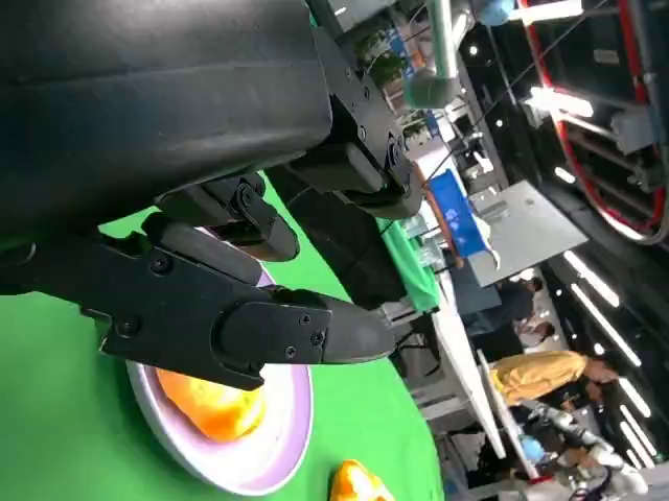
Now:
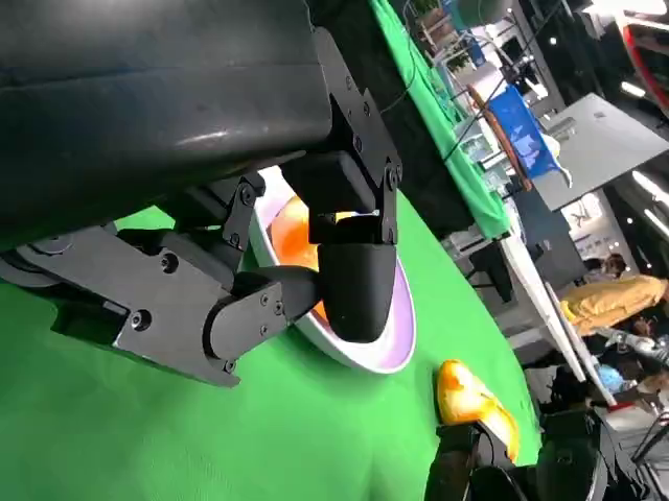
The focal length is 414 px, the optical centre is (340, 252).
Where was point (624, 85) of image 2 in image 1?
[558, 170]
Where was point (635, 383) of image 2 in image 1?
[555, 456]
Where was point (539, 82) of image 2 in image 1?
[486, 157]
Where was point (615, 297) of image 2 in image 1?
[541, 370]
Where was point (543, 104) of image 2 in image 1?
[487, 178]
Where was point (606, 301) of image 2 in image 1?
[533, 372]
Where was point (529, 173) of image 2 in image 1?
[461, 252]
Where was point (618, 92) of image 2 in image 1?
[552, 176]
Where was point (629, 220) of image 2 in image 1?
[558, 292]
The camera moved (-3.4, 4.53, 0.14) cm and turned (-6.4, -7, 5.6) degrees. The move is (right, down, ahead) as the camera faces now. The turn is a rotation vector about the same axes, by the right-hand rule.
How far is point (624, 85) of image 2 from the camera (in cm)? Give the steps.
Match in image 1: (558, 170)
Lens distortion: small
Corrected for the turn = (558, 170) rotated by (6.4, 7, -5.6) degrees = (624, 86)
Disparity in y = 86 − 85 = 1 px, too small to triangulate
Depth by eye ≈ 544.0 cm
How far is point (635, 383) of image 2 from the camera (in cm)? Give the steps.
Match in image 1: (555, 456)
Lens distortion: small
Corrected for the turn = (555, 456) rotated by (6.4, 7, -5.6) degrees = (630, 390)
Disparity in y = 390 − 383 = 7 px, too small to triangulate
Depth by eye ≈ 251.6 cm
